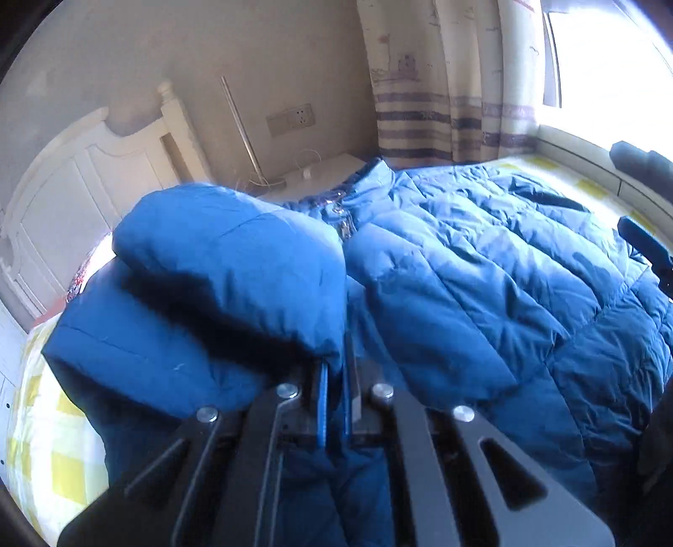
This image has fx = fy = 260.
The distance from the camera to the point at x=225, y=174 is 868 mm.
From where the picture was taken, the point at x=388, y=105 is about 638 mm away.
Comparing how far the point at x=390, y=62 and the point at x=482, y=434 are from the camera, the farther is the point at x=390, y=62.
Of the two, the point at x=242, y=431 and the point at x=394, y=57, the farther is the point at x=394, y=57.
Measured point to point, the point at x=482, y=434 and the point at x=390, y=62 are 822 mm apart.
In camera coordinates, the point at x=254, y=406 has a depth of 69 mm.
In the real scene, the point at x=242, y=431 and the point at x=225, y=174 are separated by 996 mm, point to point.
